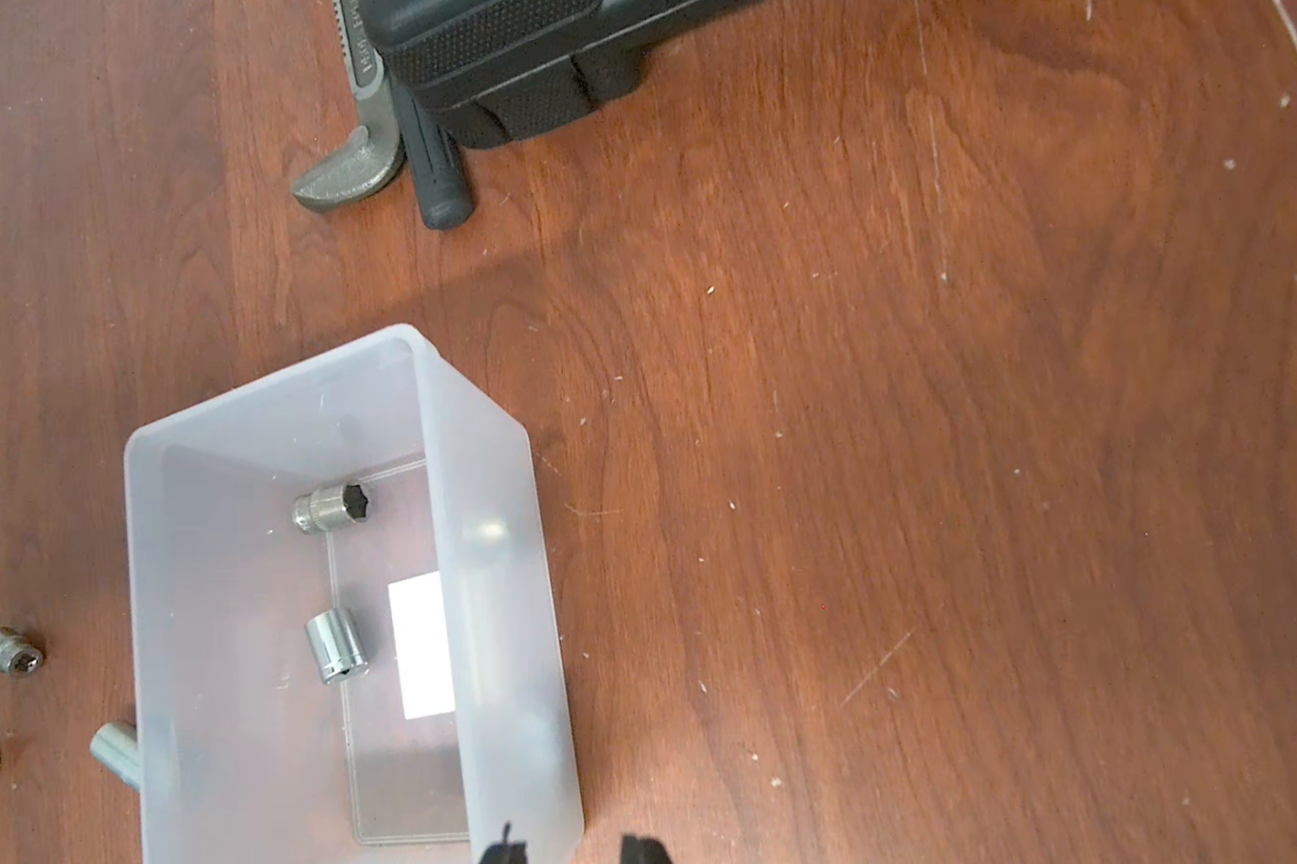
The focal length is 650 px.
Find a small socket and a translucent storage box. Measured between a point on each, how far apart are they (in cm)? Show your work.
Small socket: at (334, 508), depth ≈ 23.3 cm
Translucent storage box: at (328, 806), depth ≈ 23.2 cm
Gap across the image ≈ 9.9 cm
Depth gap = 23.3 − 23.2 = 0.1 cm
Total distance = √(gap across the image² + depth gap²) = √(9.9² + 0.1²) = 9.9 cm
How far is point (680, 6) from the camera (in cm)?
18.2
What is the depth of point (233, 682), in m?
0.211
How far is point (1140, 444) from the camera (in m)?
0.165
